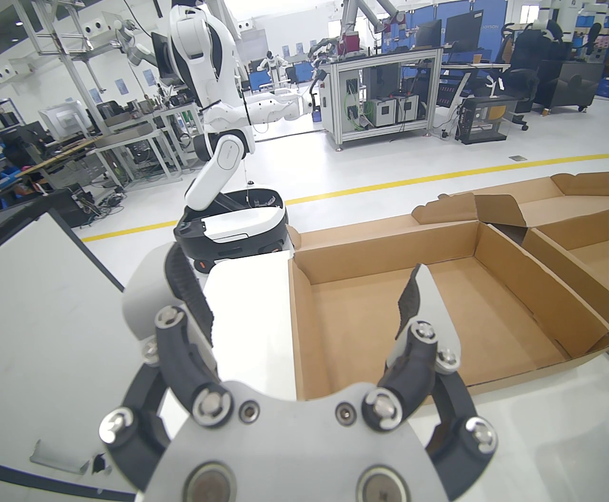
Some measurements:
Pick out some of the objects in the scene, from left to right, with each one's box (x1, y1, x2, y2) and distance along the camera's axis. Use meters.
- white computer monitor: [39, 100, 92, 141]; 2.836 m
- metal frame workbench: [90, 129, 182, 192]; 3.377 m
- black computer monitor: [151, 32, 183, 86]; 0.961 m
- whiteboard: [237, 29, 268, 62]; 4.290 m
- blue partition panel: [249, 71, 271, 91]; 4.402 m
- black office chair: [285, 66, 298, 87]; 4.330 m
- open cardboard box: [289, 215, 609, 399]; 0.281 m
- black computer monitor: [415, 19, 442, 48]; 2.506 m
- black computer monitor: [444, 10, 483, 52]; 2.092 m
- black office chair: [489, 23, 551, 131]; 2.505 m

